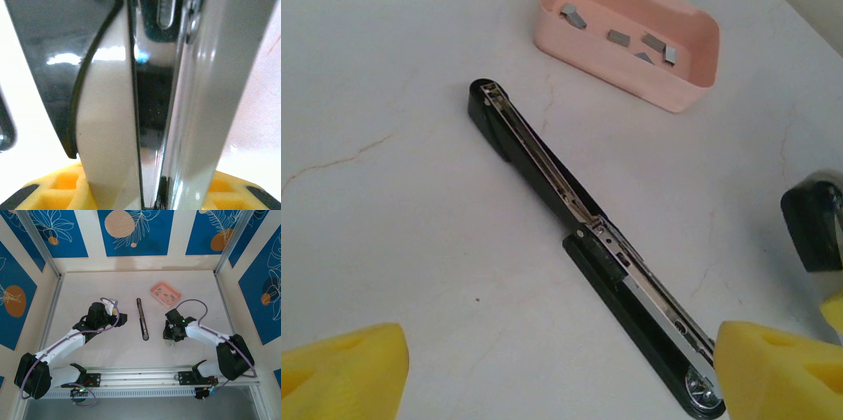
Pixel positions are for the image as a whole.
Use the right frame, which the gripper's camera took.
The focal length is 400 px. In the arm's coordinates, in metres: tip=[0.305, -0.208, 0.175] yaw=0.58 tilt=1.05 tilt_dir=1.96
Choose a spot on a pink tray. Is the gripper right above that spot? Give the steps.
Pink tray: at (675, 91)
Spot straight below the gripper: (472, 402)
Gap right in the image ≈ 0.154 m
Gap up in the image ≈ 0.257 m
Image right, in the arm's axes = (cos(yaw), sin(yaw)) = (cos(0.58), sin(0.58)) = (0.836, 0.548)
Image up, in the arm's axes = (-sin(yaw), cos(yaw)) = (-0.548, 0.836)
Move = gap right * image right + gap up * image up = 0.154 * (0.836, 0.548) + 0.257 * (-0.548, 0.836) = (-0.012, 0.299) m
Goal = tip + move = (0.305, -0.208) + (-0.012, 0.299) = (0.293, 0.091) m
Length of the move = sqrt((-0.012)^2 + 0.299^2) = 0.299 m
Lined up (within 0.02 m)? 0.299 >= 0.02, so no
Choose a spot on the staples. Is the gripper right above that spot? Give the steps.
Staples: at (620, 37)
Spot straight below the gripper: (472, 402)
Gap right in the image ≈ 0.116 m
Gap up in the image ≈ 0.347 m
Image right, in the arm's axes = (cos(yaw), sin(yaw)) = (cos(0.58), sin(0.58)) = (0.836, 0.548)
Image up, in the arm's axes = (-sin(yaw), cos(yaw)) = (-0.548, 0.836)
Move = gap right * image right + gap up * image up = 0.116 * (0.836, 0.548) + 0.347 * (-0.548, 0.836) = (-0.093, 0.354) m
Goal = tip + move = (0.305, -0.208) + (-0.093, 0.354) = (0.212, 0.146) m
Length of the move = sqrt((-0.093)^2 + 0.354^2) = 0.366 m
Lined up (within 0.02 m)? 0.366 >= 0.02, so no
